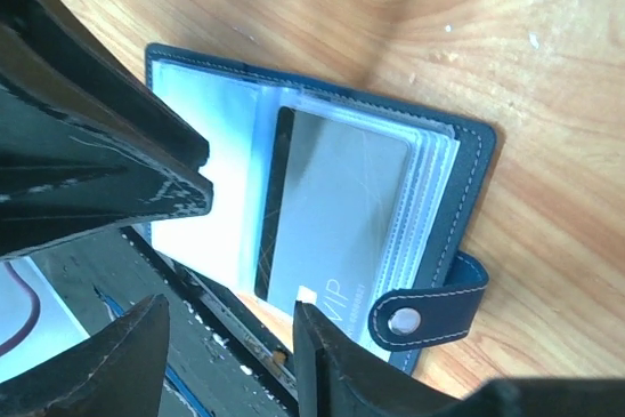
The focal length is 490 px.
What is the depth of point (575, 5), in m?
0.125
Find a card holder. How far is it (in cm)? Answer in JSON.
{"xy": [345, 170], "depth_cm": 17.5}
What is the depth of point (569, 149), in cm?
13.5
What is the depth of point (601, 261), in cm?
13.7
